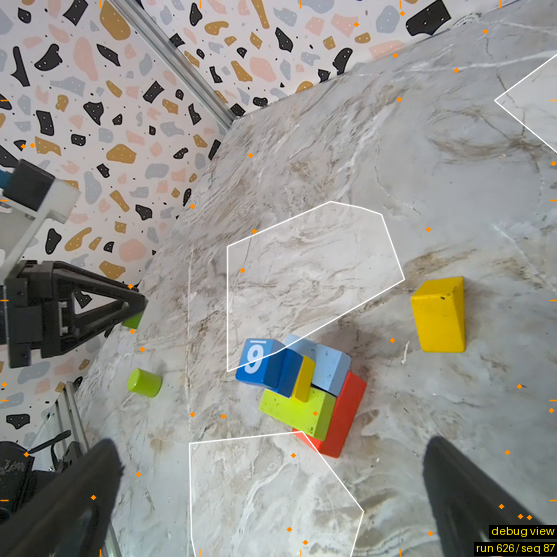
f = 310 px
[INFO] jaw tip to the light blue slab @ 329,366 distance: 14.7 centimetres
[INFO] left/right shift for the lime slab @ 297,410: Right by 2.1 centimetres
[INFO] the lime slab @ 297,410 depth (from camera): 23.3 centimetres
